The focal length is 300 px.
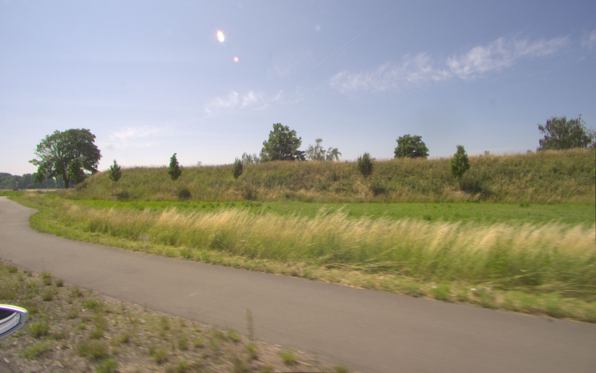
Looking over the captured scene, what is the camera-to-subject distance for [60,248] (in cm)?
943

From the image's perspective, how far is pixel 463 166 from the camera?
121 ft

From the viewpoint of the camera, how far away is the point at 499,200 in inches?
1402

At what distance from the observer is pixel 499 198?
35.6 metres

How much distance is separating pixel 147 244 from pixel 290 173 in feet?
122

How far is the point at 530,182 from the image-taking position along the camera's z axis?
37.2 m

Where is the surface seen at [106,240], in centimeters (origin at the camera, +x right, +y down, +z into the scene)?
(-675, 163, 1073)

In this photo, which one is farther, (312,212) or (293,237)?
(312,212)

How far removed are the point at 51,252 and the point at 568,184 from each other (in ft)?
154

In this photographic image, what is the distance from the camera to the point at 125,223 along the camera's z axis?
1316cm

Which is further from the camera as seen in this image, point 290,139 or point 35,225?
point 290,139

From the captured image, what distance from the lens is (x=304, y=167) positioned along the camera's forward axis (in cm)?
4745

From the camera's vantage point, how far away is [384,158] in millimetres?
46118

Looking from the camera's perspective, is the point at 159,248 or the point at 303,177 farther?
the point at 303,177

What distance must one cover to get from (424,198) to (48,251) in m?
36.2

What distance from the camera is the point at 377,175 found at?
43.2 meters

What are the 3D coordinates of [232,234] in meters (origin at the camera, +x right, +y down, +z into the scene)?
(-1.96, 1.22, 9.07)

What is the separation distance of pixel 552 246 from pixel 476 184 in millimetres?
36800

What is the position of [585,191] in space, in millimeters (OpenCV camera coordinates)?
(32467, -104, 34417)

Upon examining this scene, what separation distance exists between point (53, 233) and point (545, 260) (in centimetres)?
1668

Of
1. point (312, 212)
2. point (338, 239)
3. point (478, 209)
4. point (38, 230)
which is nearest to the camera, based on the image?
point (338, 239)

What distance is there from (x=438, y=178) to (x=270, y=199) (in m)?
22.6

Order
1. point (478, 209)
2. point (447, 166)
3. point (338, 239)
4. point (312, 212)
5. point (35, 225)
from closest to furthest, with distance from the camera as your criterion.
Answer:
point (338, 239) → point (35, 225) → point (312, 212) → point (478, 209) → point (447, 166)
